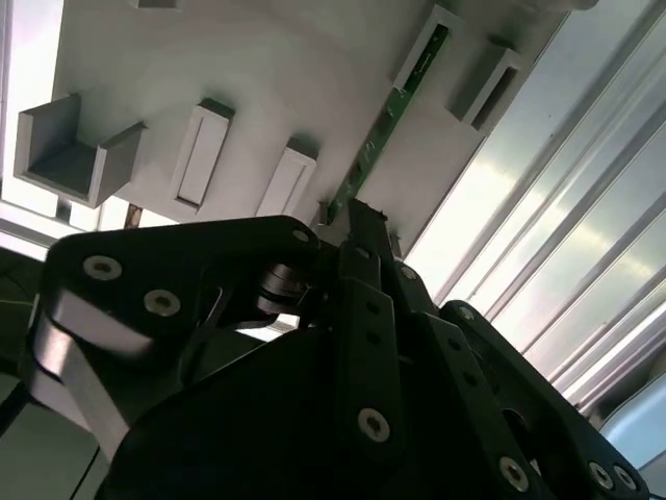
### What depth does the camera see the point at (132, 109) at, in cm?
20.9 centimeters, roughly.

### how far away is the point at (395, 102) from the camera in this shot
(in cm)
Depth: 19.5 centimeters.

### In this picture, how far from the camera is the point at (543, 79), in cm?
Somewhere near 20.4 centimeters.

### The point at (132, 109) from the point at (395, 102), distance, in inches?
5.2 inches or so.

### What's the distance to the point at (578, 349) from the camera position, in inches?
I'd say 11.7 inches.

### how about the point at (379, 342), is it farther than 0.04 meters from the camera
yes

